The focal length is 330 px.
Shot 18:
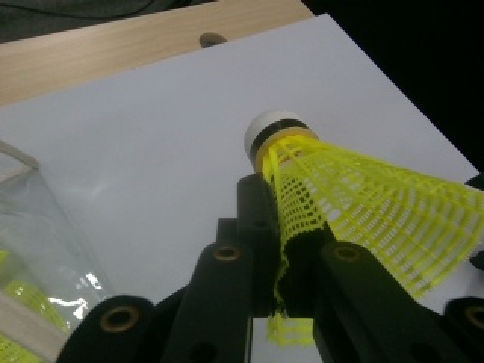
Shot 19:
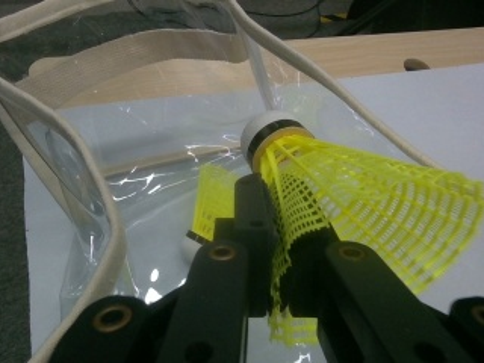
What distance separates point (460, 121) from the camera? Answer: The camera is 455 millimeters from point (460, 121).
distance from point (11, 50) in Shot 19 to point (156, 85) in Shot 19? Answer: Close to 188 millimeters.
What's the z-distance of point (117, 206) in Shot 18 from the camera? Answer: About 324 millimeters.
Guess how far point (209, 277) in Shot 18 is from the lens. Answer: Its depth is about 64 millimeters.
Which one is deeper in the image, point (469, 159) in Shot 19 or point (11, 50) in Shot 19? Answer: Point (469, 159) in Shot 19 sits farther back.
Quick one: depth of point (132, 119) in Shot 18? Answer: Looks like 374 millimeters.
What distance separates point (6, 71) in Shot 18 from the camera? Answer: Maybe 369 millimeters.
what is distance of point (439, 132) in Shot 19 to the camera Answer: About 436 millimeters from the camera.
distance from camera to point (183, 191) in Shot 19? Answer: 322 millimeters, roughly.
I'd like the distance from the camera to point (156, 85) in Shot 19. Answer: Somewhere near 381 millimeters.
